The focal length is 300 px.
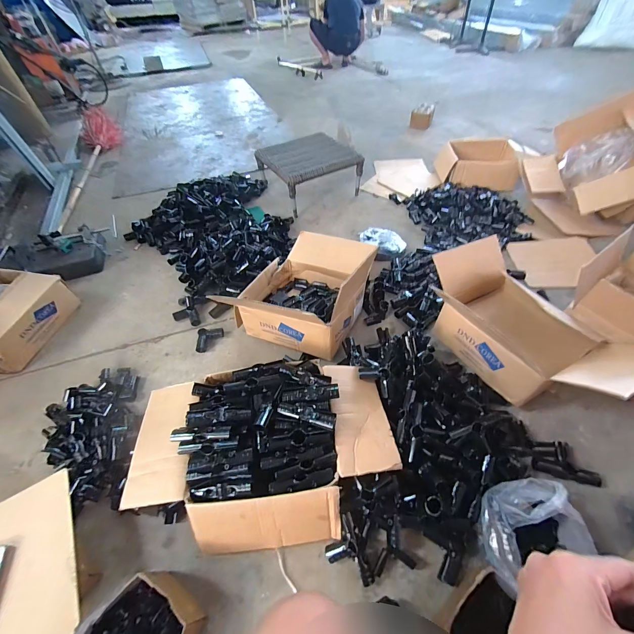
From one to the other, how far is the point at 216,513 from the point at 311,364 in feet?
1.227

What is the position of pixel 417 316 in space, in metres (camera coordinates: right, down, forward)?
(0.349, -0.001, 1.044)

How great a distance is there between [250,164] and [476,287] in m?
1.756

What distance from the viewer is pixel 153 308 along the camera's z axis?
1118mm

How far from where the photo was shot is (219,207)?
1.498m

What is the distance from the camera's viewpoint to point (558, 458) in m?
0.725

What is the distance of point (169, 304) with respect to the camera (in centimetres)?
116.1

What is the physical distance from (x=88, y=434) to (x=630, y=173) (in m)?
2.203

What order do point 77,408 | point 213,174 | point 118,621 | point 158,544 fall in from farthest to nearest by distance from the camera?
point 213,174, point 77,408, point 158,544, point 118,621

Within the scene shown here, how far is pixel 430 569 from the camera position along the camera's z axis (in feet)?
2.022

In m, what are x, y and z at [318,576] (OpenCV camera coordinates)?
(0.003, 0.534, 0.618)

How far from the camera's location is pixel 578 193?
55.50 inches

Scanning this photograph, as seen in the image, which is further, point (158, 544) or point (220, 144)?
point (220, 144)

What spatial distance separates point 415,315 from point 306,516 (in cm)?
70.0

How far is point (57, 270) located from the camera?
1.234 m

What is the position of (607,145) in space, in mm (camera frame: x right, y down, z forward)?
(1359, -799, 1403)

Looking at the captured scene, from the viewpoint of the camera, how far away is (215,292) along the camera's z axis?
1118 mm

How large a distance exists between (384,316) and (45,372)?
1.114 m

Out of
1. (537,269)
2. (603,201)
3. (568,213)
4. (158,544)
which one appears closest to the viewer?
(158,544)

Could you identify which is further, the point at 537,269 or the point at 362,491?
the point at 537,269

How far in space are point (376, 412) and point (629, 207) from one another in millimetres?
1600

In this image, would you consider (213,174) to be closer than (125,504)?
No

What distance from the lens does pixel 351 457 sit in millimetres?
645
